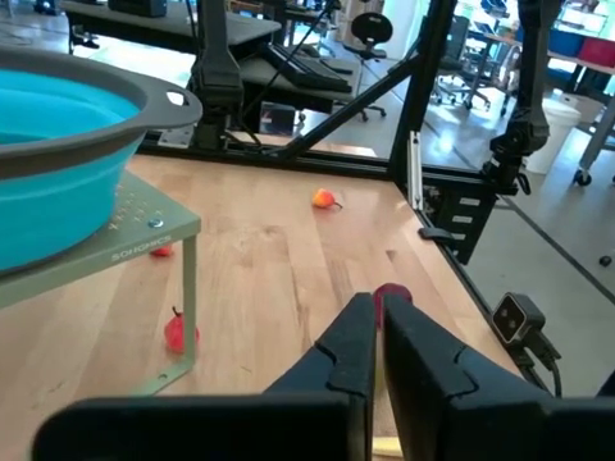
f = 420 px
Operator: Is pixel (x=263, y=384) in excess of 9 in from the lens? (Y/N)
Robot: Y.
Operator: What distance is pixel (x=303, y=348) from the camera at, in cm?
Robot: 40.8 cm.
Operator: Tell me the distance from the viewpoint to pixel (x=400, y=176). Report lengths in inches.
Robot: 31.7 in.
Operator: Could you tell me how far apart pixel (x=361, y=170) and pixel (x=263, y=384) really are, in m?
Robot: 0.528 m.
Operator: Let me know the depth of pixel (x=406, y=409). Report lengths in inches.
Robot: 3.1 in.
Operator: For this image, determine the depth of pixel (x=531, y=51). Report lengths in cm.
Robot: 73.2 cm.
